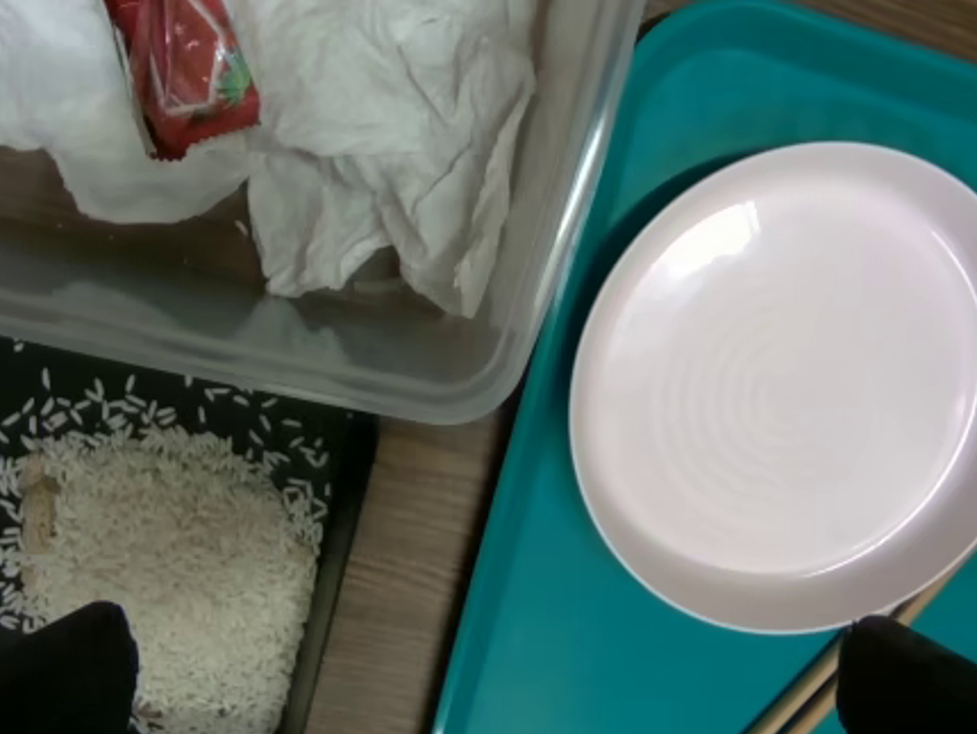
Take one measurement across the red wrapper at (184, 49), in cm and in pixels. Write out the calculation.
Actual size ~ 3.3 cm
Opposite edges: (127, 69), (233, 34)
Size in the image = sqrt((233 - 127)**2 + (69 - 34)**2) = 112 px
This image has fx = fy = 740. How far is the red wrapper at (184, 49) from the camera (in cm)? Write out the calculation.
Distance = focal length * actual size / size in the image = 740 * 3.3 / 112 = 21.8 cm
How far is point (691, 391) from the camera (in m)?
0.287
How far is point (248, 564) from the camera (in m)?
0.282
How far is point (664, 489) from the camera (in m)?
0.294
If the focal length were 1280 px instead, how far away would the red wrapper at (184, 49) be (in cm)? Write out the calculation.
Distance = focal length * actual size / size in the image = 1280 * 3.3 / 112 = 37.7 cm
